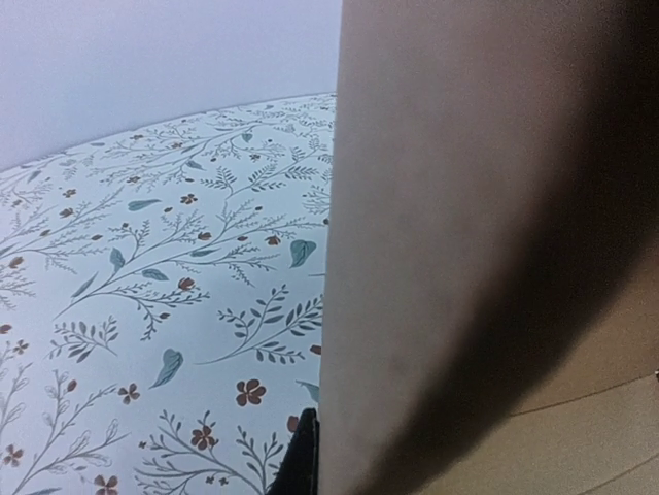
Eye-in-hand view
From where this photo was taken, how far away is the surface at (43, 349) in centimetres? Round it. Number only.
17
How far does the camera sit from the surface at (312, 308) in centimetres? Round it. Number only.
22
What's the additional depth of the surface at (188, 169) compared with the surface at (32, 257) in centimetres? Round it. Number only.
13
How much farther into the scene does the surface at (312, 153) lie than the surface at (263, 291) in centimetres? Round it. Number only.
17
Distance of the surface at (58, 101) from the lens in centimetres? Round it. Number only.
34
how far is the surface at (32, 257) from the surface at (263, 291) in real life
Answer in centimetres. Round it. Number only.
21
